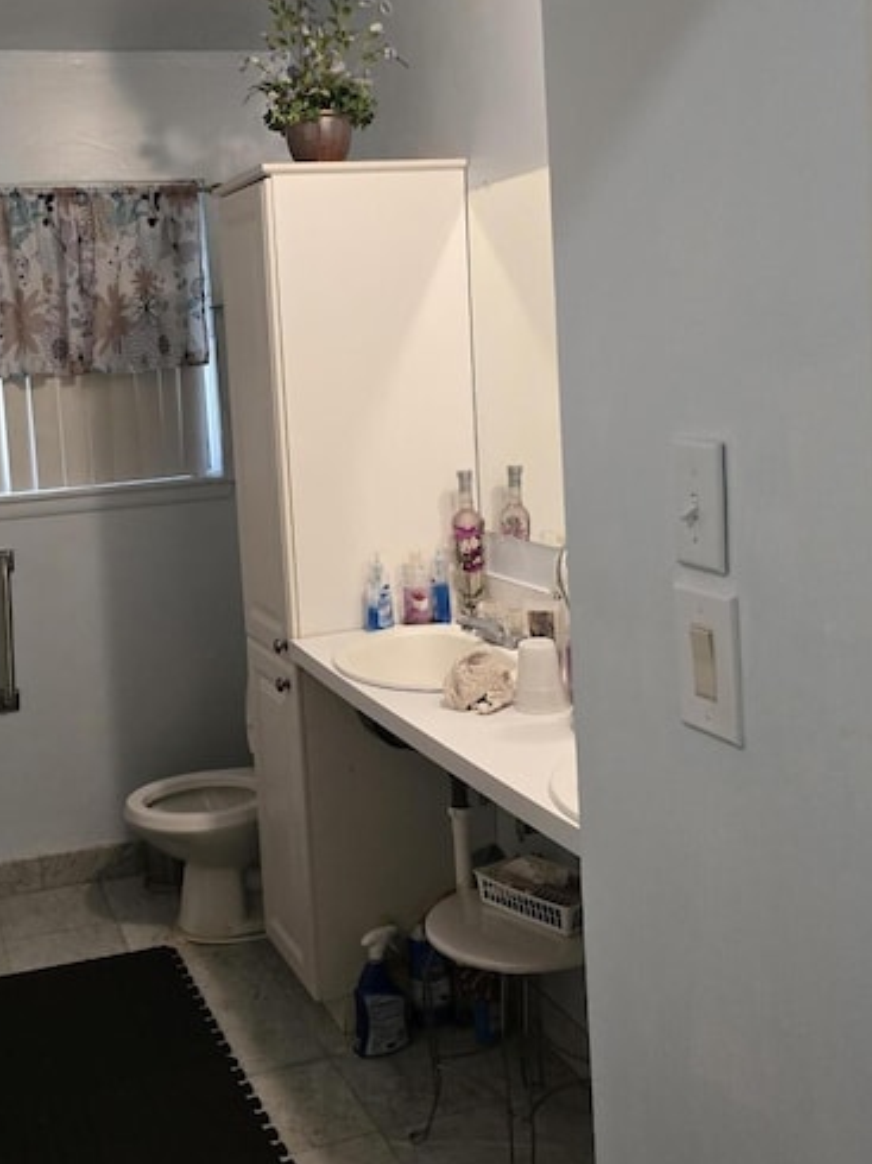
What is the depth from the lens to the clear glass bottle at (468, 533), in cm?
313.9
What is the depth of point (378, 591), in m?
3.158
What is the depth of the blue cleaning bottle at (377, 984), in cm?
296.7
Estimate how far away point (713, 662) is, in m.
1.205
